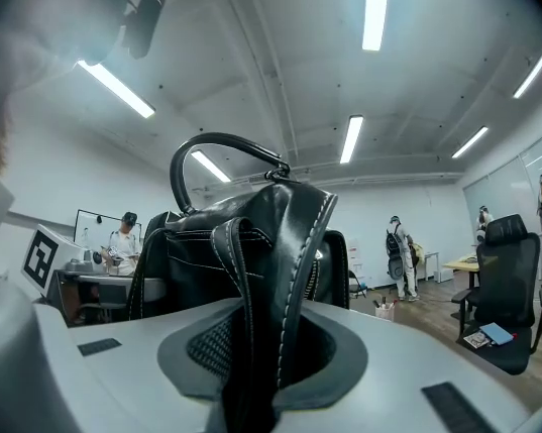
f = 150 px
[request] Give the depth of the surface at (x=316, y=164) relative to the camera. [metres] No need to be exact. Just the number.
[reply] 3.29
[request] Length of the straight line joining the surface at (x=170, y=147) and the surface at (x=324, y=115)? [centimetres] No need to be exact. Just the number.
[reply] 329
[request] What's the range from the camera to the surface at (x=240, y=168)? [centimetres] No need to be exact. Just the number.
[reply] 404
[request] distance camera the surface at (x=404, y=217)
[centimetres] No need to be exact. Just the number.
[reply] 335
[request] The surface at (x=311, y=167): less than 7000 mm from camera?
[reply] Yep
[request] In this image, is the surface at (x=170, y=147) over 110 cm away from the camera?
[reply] Yep
